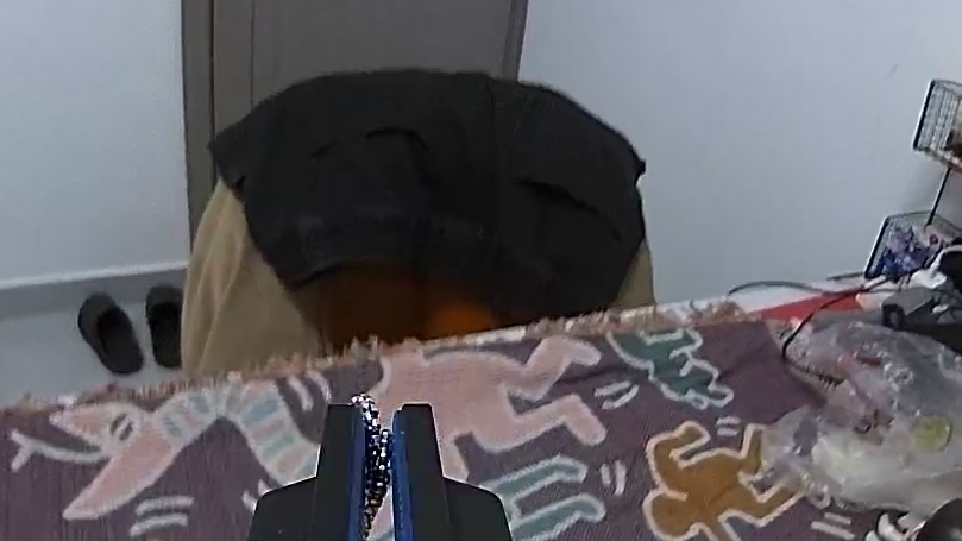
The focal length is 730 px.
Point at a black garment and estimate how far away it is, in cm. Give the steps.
Pixel: (482, 184)
Edge pixels: (213, 154), (642, 220)
Size in pixels = √((642 - 213)² + (220 - 154)²) = 434 px
Actual size ≈ 48.2 cm
Distance from the camera = focal length · actual size / size in pixels = 730 · 48.2 / 434 = 81.1 cm
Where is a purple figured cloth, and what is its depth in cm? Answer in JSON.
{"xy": [614, 436], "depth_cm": 56.4}
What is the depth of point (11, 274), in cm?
172.3
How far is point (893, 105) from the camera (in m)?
0.876
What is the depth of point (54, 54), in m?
1.503
